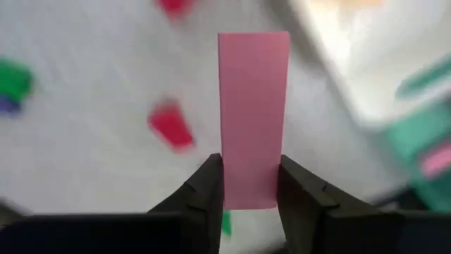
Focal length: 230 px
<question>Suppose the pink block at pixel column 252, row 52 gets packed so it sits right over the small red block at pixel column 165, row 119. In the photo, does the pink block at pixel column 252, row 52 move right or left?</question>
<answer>left</answer>
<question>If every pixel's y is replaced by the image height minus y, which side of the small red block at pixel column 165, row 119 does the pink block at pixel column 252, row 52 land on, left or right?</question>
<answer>right</answer>
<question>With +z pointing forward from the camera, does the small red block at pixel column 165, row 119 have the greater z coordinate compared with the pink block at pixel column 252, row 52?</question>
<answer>yes</answer>
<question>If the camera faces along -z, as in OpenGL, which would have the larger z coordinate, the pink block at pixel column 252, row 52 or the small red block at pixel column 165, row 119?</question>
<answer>the pink block</answer>
